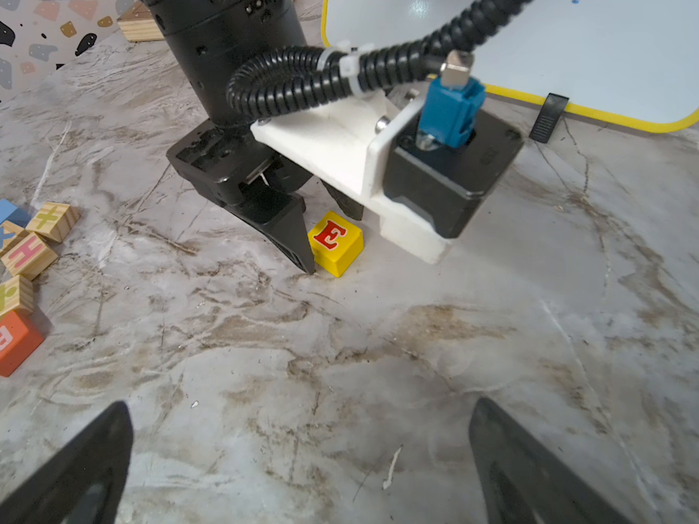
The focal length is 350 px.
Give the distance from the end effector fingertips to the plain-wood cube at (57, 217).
29.8 cm from the fingertips.
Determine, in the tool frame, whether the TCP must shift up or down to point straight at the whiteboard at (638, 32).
The gripper should go up.
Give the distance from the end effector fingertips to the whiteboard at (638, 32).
28.8 cm from the fingertips.
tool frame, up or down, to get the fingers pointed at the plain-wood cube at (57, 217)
Shift down.
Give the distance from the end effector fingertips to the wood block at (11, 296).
27.0 cm from the fingertips.
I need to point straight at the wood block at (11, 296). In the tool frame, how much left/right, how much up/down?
The gripper should go 21.5 cm left and 7.7 cm down.
